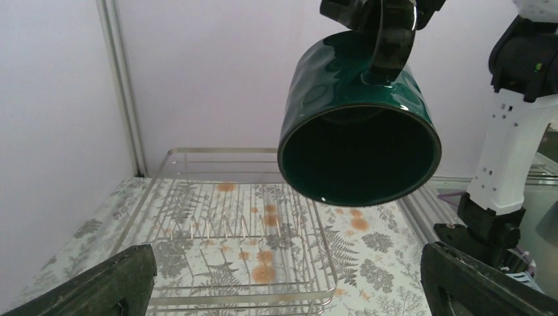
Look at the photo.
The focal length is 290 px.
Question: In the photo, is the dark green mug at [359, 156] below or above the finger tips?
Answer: Above

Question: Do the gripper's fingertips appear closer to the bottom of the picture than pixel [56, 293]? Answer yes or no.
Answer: No

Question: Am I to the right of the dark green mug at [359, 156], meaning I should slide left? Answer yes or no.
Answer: No

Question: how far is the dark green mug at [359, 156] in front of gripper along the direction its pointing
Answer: 4.4 inches

